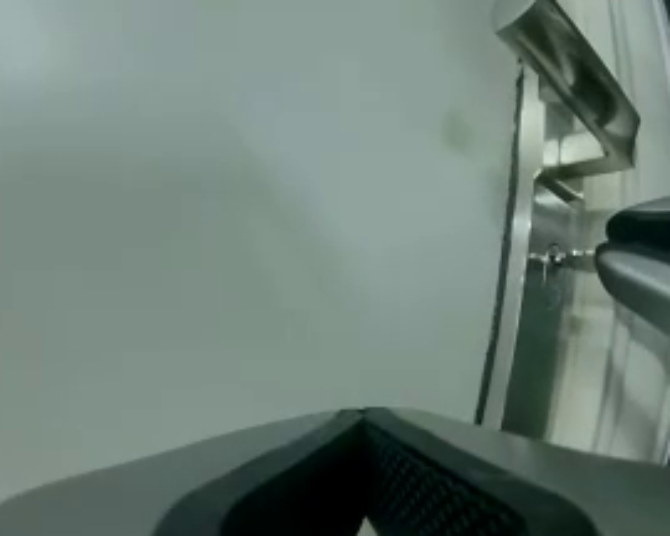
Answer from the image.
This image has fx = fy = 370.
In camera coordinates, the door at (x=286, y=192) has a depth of 13.6 centimetres.
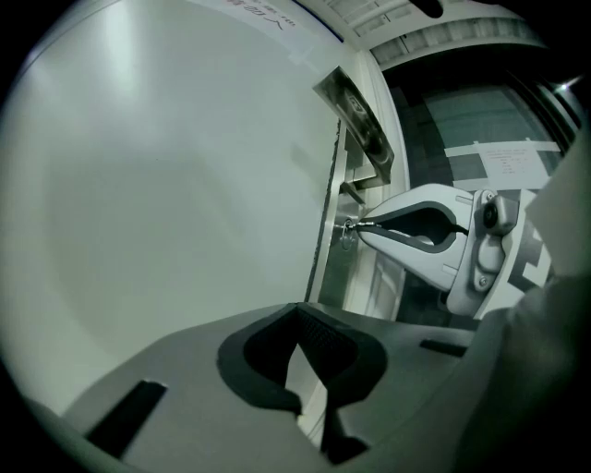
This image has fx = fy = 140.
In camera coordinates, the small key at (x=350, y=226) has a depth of 16.4 centimetres.
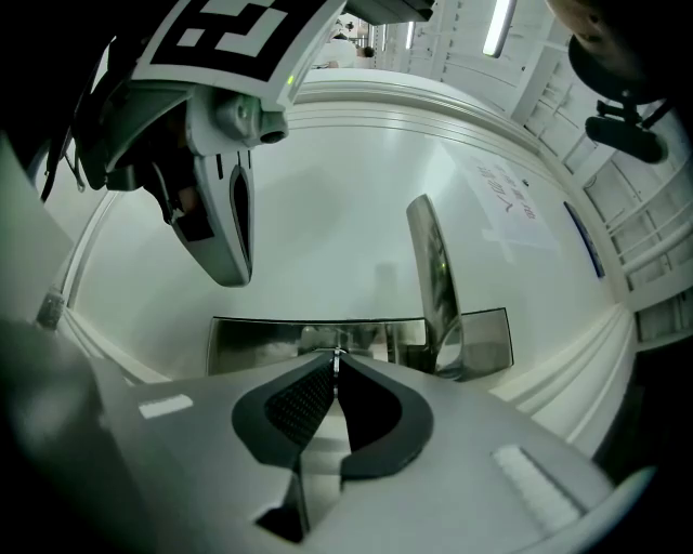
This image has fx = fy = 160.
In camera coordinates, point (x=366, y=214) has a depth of 20.2 centimetres.
